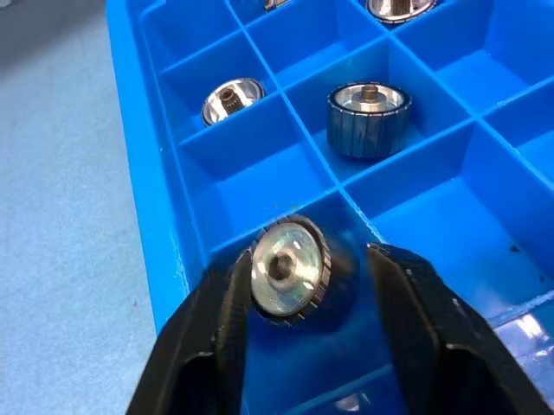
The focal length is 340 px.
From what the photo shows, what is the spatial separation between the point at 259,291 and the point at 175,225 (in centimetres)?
3.5

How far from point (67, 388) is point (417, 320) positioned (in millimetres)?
165

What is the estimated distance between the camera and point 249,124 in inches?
6.05

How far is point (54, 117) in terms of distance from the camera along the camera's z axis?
0.841 feet

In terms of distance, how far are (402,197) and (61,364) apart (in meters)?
0.177

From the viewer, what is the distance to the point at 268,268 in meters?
0.116

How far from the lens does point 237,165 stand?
170 mm

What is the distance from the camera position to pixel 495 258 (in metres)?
0.124

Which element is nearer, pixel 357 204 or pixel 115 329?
pixel 357 204

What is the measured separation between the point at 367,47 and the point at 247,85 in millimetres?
59

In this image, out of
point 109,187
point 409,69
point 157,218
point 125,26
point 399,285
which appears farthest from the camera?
point 109,187

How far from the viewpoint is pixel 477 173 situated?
0.129 metres

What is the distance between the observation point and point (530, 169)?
0.104 m

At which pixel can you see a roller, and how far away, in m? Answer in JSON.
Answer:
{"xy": [286, 271], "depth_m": 0.111}

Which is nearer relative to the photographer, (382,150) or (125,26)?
(382,150)

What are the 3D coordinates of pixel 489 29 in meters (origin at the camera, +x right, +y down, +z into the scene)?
(0.101, -0.087, 0.160)

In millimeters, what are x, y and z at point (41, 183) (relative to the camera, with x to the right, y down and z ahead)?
(-159, -19, 228)

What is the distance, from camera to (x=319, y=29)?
0.609 ft
